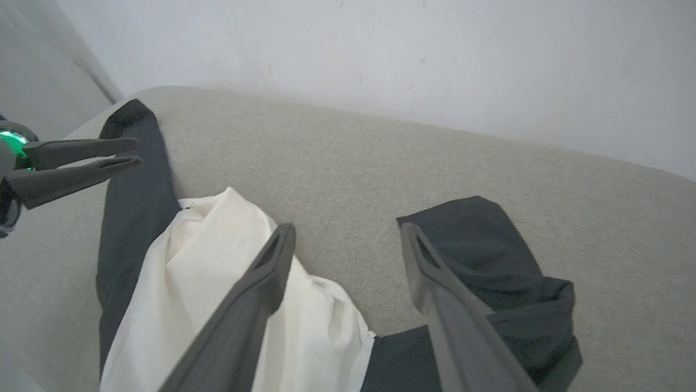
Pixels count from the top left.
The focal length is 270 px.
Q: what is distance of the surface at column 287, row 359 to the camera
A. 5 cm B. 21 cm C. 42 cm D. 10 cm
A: B.
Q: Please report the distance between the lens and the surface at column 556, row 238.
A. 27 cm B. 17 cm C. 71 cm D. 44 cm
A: A.
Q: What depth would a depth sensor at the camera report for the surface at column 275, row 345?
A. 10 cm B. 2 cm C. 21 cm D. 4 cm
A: C.
